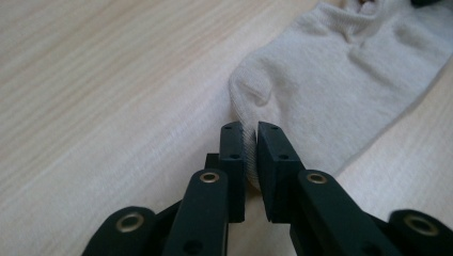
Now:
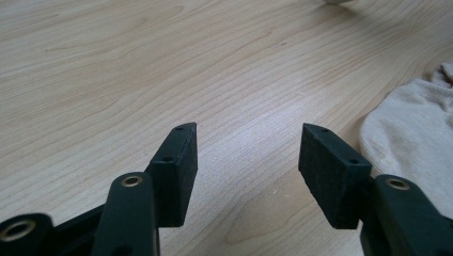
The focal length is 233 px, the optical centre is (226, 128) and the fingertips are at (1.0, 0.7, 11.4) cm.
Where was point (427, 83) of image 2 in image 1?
[332, 8]
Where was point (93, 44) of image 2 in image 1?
out of view
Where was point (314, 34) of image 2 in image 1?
out of view
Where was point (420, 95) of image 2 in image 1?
[323, 24]
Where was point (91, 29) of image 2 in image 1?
out of view
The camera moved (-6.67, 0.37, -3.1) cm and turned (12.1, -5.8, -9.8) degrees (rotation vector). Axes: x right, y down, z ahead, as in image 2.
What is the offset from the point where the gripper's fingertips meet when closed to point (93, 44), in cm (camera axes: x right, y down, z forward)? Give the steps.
Match in image 1: out of view, so can't triangulate
Depth ≈ 21.8 cm
Right of the camera ≈ -12.6 cm
Down from the camera ≈ -8.0 cm
Offset = (right, down, depth) - fingertips = (-12.6, -8.0, 21.8) - (1.0, 0.7, 11.4) = (-13.6, -8.7, 10.4) cm
Would closing now pinch that exact spot? no
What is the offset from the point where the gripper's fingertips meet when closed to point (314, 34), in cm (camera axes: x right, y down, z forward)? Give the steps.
Match in image 1: out of view, so can't triangulate
Depth ≈ 23.0 cm
Right of the camera = (x - centre x) × depth / focal length = (314 - 226) × 23.0 / 233 = 8.7 cm
Down from the camera = (y - centre y) × depth / focal length = (34 - 128) × 23.0 / 233 = -9.3 cm
Offset = (right, down, depth) - fingertips = (8.7, -9.3, 23.0) - (1.0, 0.7, 11.4) = (7.7, -10.0, 11.6) cm
Would closing now pinch that exact spot? no
